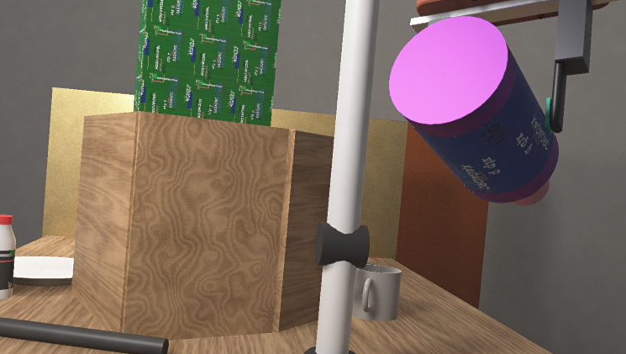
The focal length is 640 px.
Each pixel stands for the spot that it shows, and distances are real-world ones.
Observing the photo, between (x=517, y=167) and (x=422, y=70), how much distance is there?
8.0 cm

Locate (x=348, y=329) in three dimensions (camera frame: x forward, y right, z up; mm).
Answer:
(765, 42, -183)

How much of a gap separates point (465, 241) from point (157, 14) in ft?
6.25

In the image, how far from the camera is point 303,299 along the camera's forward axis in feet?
3.38

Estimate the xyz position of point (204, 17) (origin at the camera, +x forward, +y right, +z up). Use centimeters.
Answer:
(93.1, -15.8, 23.3)

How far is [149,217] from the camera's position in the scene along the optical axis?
2.832 feet

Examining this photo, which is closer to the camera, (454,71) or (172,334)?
(454,71)

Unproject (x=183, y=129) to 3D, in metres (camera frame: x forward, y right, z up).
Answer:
(0.882, -0.179, 0.065)

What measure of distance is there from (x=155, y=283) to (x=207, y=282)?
0.08 metres

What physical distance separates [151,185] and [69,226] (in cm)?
105.5

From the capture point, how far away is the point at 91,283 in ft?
3.30

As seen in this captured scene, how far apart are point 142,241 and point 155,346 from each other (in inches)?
5.67

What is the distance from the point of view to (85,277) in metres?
1.04

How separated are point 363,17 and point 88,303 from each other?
627 millimetres

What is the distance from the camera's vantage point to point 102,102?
1.80 metres

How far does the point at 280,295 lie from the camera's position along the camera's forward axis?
974 mm

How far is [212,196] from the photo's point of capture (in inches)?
35.83

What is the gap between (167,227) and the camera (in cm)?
87.8

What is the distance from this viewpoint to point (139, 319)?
864 millimetres
